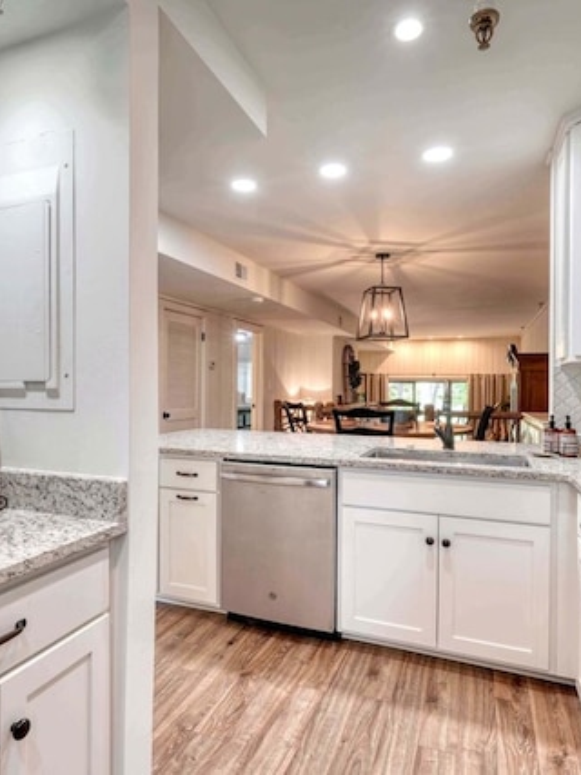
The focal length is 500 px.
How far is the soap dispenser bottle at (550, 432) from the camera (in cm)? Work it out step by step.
Endpoints: (551, 415), (549, 455)
Physical size ≈ 19.0 cm
Size in pixels = √((551 - 549)² + (455 - 415)²) = 40 px
Depth = focal length × physical size / size in pixels = 500 × 19.0 / 40 = 237.5 cm
